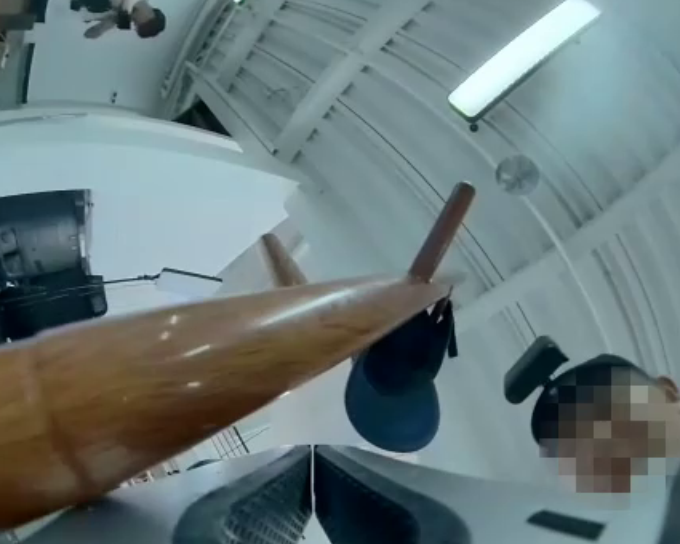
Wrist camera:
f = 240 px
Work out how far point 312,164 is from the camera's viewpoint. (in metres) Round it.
2.2 meters
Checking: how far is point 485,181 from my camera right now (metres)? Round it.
1.4 meters
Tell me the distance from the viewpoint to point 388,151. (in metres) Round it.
1.8 meters
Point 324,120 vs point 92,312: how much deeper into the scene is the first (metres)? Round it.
0.8 meters
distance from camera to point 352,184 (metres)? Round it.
2.0 meters
